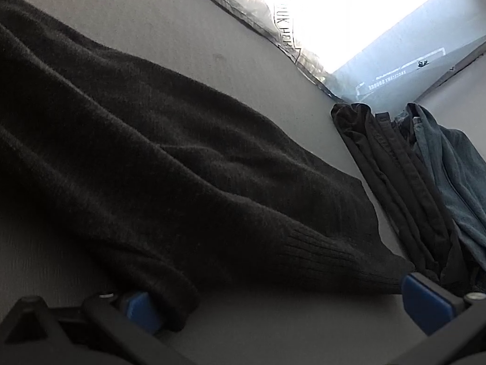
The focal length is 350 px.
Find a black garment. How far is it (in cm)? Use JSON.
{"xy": [394, 172], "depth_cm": 52.1}
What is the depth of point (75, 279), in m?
0.113
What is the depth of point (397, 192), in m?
0.510
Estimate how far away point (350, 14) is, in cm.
59.0
